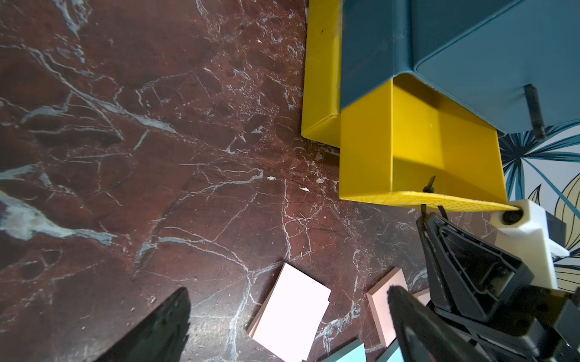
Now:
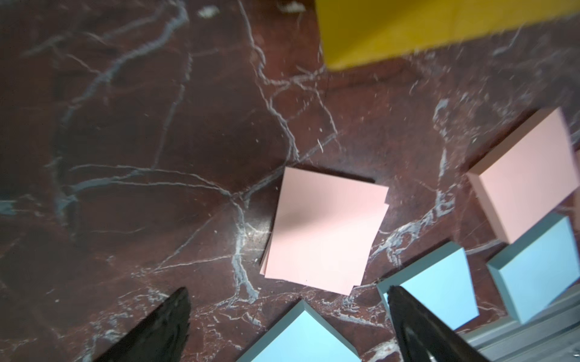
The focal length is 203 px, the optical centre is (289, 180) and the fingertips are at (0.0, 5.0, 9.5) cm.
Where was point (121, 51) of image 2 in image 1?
[227, 179]
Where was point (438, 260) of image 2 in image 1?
[349, 352]
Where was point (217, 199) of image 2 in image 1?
[239, 272]
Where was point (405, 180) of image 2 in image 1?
[338, 289]
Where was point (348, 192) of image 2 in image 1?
[311, 288]
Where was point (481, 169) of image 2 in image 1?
[372, 292]
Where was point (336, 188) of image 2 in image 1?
[306, 283]
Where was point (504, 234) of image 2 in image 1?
[384, 341]
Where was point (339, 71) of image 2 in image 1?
[317, 221]
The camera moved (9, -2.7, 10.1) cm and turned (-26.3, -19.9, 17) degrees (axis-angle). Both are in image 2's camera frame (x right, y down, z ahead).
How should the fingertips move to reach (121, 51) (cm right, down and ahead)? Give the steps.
Match in image 1: (227, 179)
Lens distortion: small
Corrected for the turn = (227, 179) rotated by (26.3, 19.9, -17) degrees = (285, 91)
Disparity in x = 285 − 121 = 164 px
Pixels from centre = 285 − 289 = -4 px
Depth = (focal length × move right − pixels from centre × move ahead) / disparity = (203 × 9 − (-4) × 10.1) / 164 = (1827 − (-40.4)) / 164 = 1867.4 / 164 = 11.4 cm
Right of the camera ≈ -9.4 cm
Down from the camera ≈ -6.8 cm
From the fingertips = (right, down, depth) − fingertips = (-9.4, -6.8, 11.4) − (0.0, 5.0, 9.5) = (-9.4, -11.8, 1.9) cm
Would closing now pinch that exact spot? no
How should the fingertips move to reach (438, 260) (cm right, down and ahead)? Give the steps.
Match in image 1: (349, 352)
Lens distortion: small, but non-square pixels can throw off triangulation
Estimated depth ≈ 17.0 cm
Right of the camera ≈ 12.5 cm
Down from the camera ≈ 6.3 cm
From the fingertips = (right, down, depth) − fingertips = (12.5, 6.3, 17.0) − (0.0, 5.0, 9.5) = (12.5, 1.3, 7.5) cm
Would closing now pinch that exact spot? no
